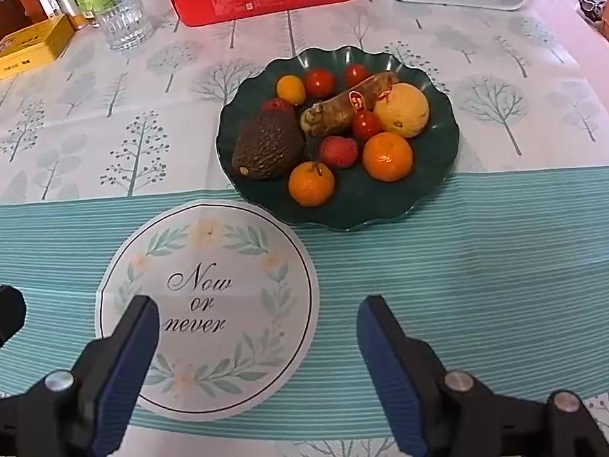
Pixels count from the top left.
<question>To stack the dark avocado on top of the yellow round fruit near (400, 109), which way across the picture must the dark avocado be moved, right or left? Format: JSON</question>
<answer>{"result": "right"}</answer>
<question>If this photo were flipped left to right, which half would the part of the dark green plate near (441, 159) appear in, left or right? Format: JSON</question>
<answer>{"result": "left"}</answer>
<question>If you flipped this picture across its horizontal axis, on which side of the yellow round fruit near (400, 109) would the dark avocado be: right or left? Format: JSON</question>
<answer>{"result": "left"}</answer>
